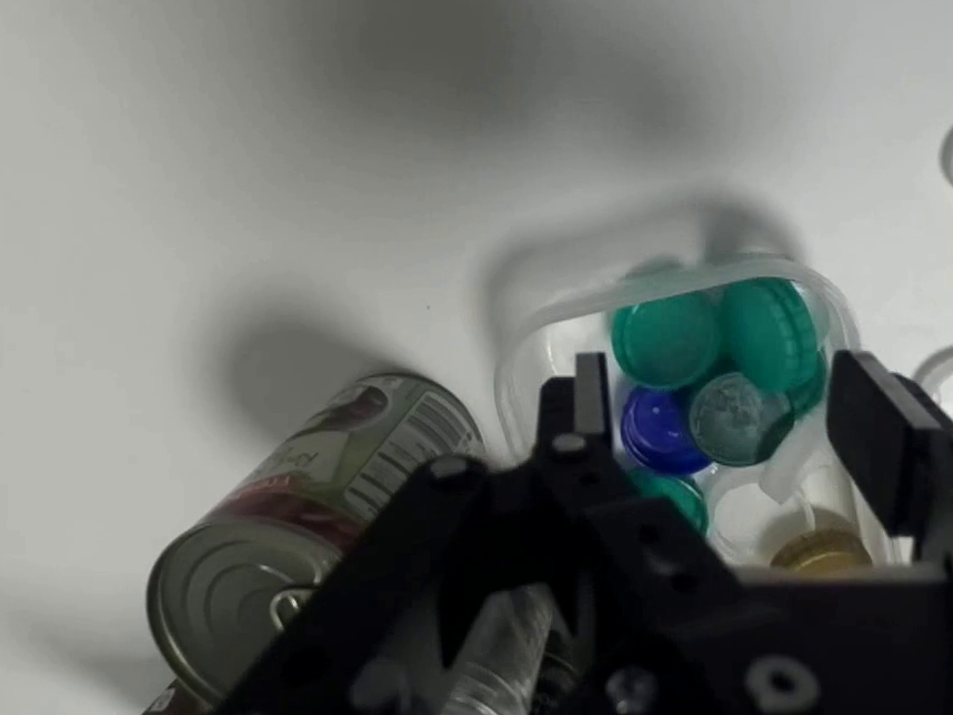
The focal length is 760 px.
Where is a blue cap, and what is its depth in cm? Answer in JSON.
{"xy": [660, 430], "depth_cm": 28.3}
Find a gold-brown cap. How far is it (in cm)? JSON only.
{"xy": [820, 550], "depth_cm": 28.4}
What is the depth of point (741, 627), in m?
0.077
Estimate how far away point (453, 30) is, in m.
0.262
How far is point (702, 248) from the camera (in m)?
0.275
